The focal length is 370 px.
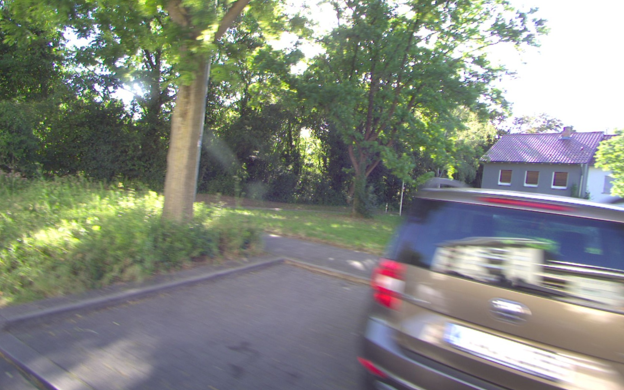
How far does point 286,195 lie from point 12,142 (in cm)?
1637

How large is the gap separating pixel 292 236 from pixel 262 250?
280cm

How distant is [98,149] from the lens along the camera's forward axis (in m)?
17.0

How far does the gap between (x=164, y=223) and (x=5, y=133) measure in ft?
35.7

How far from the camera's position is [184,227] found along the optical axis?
18.6 feet

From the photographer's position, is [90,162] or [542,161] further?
[542,161]

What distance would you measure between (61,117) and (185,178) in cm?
1222

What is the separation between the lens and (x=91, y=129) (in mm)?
16205

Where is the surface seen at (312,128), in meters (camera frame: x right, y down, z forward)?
(0.03, -5.42, 31.24)

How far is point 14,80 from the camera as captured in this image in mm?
17804

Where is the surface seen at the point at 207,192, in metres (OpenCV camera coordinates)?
(-5.96, -0.14, 20.66)

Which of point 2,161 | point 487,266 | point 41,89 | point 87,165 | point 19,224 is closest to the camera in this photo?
point 487,266

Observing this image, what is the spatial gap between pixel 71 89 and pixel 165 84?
38.2 feet

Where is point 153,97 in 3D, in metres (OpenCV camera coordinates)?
(-8.90, -5.27, 20.21)

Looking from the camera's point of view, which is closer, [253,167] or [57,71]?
[57,71]

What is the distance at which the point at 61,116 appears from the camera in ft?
49.0

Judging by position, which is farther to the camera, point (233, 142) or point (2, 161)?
point (233, 142)

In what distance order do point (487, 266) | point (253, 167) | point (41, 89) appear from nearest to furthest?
point (487, 266)
point (41, 89)
point (253, 167)

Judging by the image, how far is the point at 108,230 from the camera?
5206 mm

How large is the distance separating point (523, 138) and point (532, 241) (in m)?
42.0

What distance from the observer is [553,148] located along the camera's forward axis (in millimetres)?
34258

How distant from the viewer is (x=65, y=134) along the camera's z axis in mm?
15080

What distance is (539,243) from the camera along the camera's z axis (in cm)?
195
